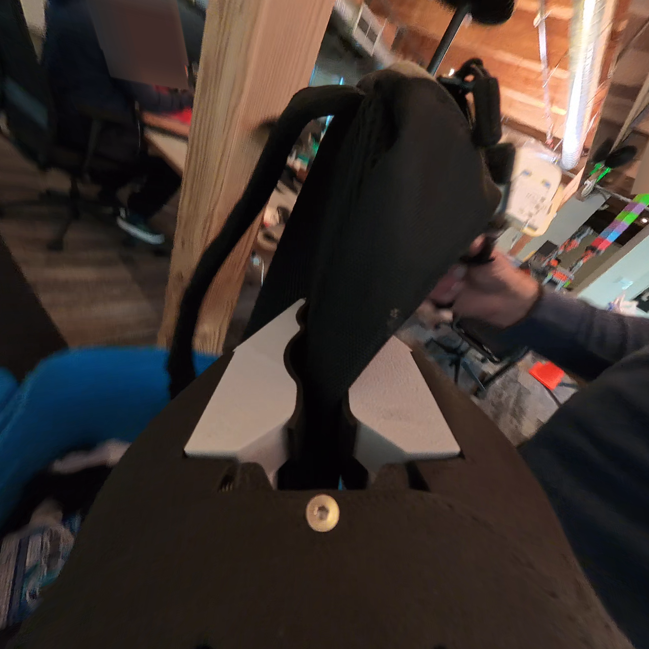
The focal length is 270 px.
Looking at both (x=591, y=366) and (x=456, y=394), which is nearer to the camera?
(x=456, y=394)

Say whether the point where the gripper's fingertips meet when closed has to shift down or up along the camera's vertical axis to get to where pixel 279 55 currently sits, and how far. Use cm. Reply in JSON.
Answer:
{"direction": "up", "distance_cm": 54.0}

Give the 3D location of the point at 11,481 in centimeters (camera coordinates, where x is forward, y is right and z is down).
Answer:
(31.1, -35.7, 17.9)

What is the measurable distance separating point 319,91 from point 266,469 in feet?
0.384

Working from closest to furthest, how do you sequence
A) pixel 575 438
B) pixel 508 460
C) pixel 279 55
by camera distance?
pixel 508 460 < pixel 575 438 < pixel 279 55

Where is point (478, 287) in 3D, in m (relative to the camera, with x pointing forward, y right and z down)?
(0.320, 0.180, -0.044)

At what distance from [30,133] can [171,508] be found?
86.17 inches

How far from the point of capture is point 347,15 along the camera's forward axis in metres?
4.536

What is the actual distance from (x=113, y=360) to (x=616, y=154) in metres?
7.503

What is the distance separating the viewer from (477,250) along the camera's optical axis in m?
0.292

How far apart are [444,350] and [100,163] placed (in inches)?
113.46

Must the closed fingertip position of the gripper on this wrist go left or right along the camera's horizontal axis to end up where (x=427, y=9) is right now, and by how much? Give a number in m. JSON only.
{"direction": "right", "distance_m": 1.701}

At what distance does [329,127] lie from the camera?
0.339 ft

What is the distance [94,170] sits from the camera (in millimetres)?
1636

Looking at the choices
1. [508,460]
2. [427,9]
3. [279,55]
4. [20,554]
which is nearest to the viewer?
[508,460]

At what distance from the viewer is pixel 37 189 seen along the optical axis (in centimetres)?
190.5

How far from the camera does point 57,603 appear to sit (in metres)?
0.043

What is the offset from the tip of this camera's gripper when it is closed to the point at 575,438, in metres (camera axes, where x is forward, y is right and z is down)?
(0.126, 0.256, 0.132)

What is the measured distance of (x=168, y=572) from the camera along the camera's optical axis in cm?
4.3

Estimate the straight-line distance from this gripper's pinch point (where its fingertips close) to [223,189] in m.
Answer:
0.666

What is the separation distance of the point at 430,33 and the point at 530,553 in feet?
23.093

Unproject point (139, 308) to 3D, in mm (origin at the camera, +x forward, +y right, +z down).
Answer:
(1525, -1038, -90)

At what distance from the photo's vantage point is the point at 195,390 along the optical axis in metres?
0.079

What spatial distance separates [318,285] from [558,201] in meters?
1.195

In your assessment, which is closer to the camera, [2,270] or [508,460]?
[508,460]

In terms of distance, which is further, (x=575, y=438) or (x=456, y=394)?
(x=575, y=438)

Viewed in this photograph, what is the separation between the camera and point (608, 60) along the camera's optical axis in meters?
2.817
